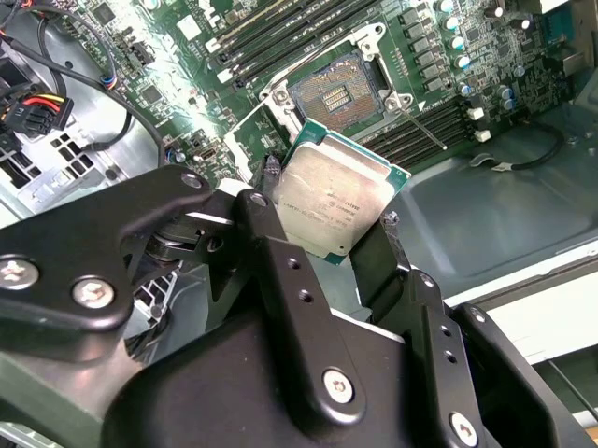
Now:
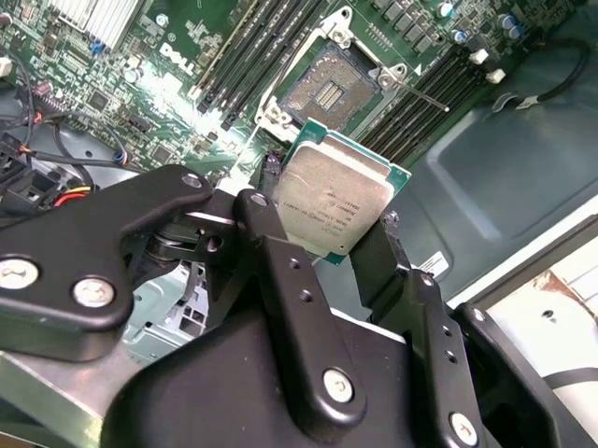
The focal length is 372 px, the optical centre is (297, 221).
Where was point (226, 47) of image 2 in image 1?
[260, 15]
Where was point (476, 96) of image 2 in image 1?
[459, 147]
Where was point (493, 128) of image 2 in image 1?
[467, 179]
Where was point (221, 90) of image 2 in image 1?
[238, 53]
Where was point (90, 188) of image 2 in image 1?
[62, 100]
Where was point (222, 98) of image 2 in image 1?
[236, 62]
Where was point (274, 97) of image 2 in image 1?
[286, 80]
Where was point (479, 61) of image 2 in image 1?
[475, 117]
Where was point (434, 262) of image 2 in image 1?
hidden
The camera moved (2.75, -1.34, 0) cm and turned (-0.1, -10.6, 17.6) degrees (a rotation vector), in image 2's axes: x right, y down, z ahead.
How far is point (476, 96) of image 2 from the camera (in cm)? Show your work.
In image 1: (459, 147)
Lens distortion: small
Without the rotation = (459, 147) rotated by (0.1, 10.6, -17.6) degrees = (513, 78)
Disparity in x = 513 - 476 = 37 px
Pixels from centre = 513 - 297 = 216 px
Depth = (focal length * move right - pixels from centre * move ahead) / disparity = (372 * 2.75 - 216 * 0) / 37 = (1023 - 0) / 37 = 1023 / 37 = 27.6 cm
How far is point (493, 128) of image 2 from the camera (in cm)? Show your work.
In image 1: (467, 179)
Lens distortion: small
Without the rotation = (467, 179) rotated by (0.1, 10.6, -17.6) degrees = (534, 108)
Disparity in x = 534 - 493 = 41 px
Pixels from centre = 534 - 297 = 237 px
Depth = (focal length * move right - pixels from centre * move ahead) / disparity = (372 * 2.75 - 237 * 0) / 41 = (1023 - 0) / 41 = 1023 / 41 = 25.0 cm
